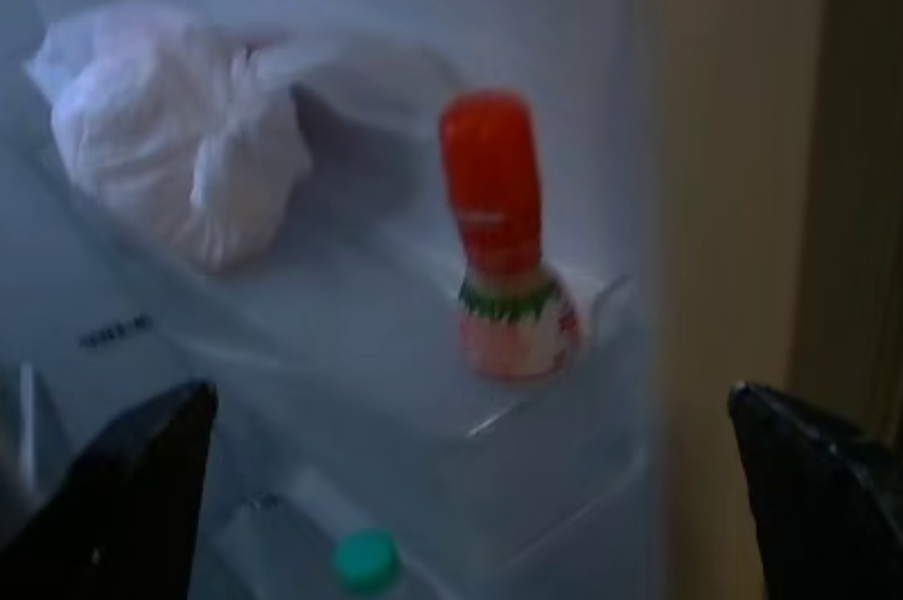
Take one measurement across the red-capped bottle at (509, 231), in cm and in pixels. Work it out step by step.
Physical size ~ 7.9 cm
Endpoints: (495, 90), (524, 377)
Size in pixels = sqrt((524 - 495)**2 + (377 - 90)**2) = 288 px
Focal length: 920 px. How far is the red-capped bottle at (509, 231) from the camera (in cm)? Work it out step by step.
Depth = focal length * physical size / size in pixels = 920 * 7.9 / 288 = 25.2 cm
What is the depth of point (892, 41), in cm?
15.6
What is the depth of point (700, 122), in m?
0.168
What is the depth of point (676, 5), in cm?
15.5
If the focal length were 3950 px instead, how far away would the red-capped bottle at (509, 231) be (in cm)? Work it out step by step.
Depth = focal length * physical size / size in pixels = 3950 * 7.9 / 288 = 108.4 cm
